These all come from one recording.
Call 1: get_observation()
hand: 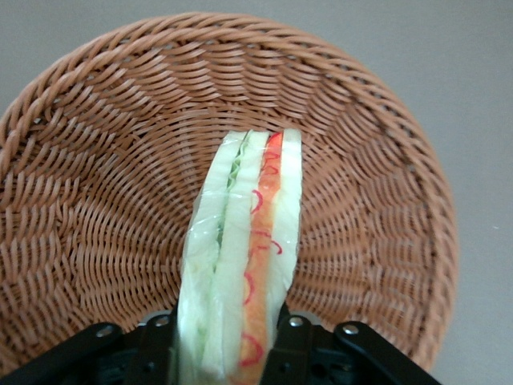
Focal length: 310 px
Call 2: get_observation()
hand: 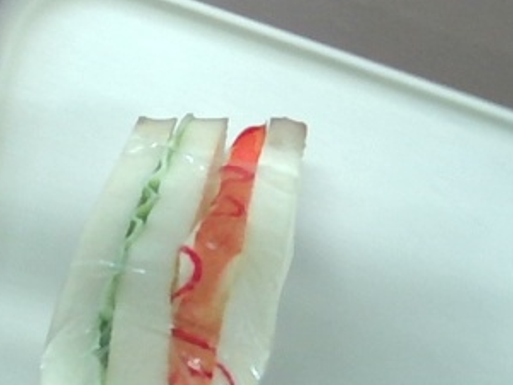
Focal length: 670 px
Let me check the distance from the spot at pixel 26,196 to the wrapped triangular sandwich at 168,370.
Somewhere around 14.8 cm.
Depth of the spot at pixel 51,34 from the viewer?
About 23.9 cm from the camera.
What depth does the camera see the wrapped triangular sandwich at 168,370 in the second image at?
The depth is 11.5 cm.
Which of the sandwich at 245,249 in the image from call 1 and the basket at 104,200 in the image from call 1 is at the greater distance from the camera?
The basket is farther.
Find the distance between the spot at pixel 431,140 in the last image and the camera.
The depth is 25.8 cm.
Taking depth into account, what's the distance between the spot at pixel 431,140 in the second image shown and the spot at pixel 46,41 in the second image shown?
Roughly 14.6 cm.
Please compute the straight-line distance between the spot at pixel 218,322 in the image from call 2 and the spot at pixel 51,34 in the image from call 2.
My estimate is 15.7 cm.
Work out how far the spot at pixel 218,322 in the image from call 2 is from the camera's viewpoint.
Somewhere near 12.2 cm.
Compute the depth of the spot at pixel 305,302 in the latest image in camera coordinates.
It's about 25.8 cm away.
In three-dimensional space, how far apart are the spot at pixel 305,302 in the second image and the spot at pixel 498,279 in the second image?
They're about 7.6 cm apart.
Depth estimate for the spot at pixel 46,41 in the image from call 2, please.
I'd say 23.9 cm.
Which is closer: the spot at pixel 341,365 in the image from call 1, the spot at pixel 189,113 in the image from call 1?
The spot at pixel 341,365 in the image from call 1 is closer to the camera.
